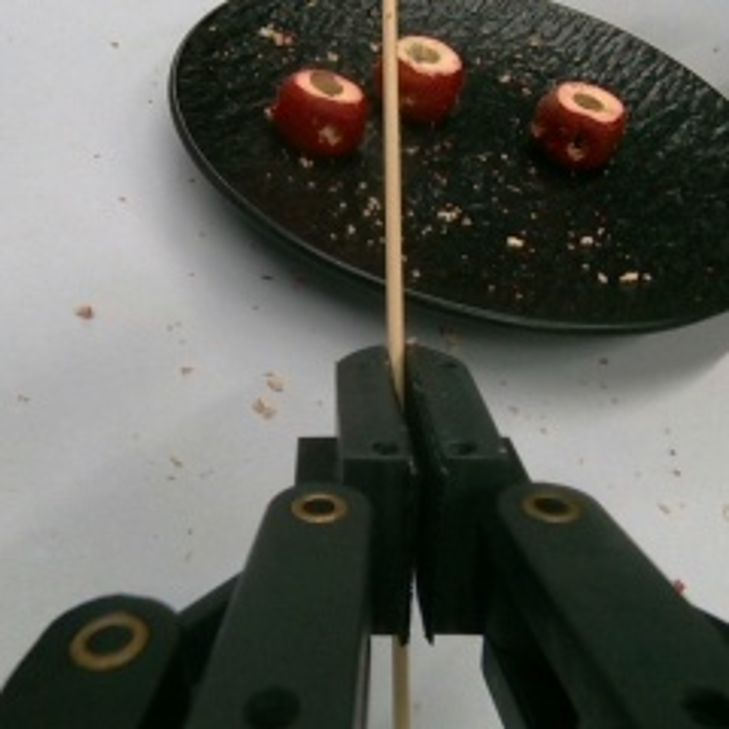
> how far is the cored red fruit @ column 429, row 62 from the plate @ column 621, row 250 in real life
approximately 9.7 cm
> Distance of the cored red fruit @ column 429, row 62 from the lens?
approximately 23.4 cm
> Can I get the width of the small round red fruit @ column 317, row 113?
approximately 2.9 cm
